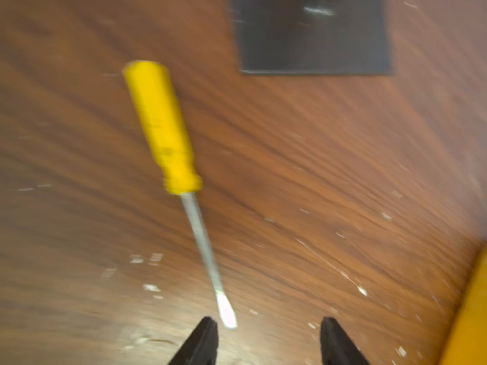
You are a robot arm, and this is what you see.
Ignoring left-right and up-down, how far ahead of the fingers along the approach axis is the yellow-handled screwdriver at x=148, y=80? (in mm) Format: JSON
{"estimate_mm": 70}
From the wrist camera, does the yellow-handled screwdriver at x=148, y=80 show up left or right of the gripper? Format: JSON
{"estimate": "left"}
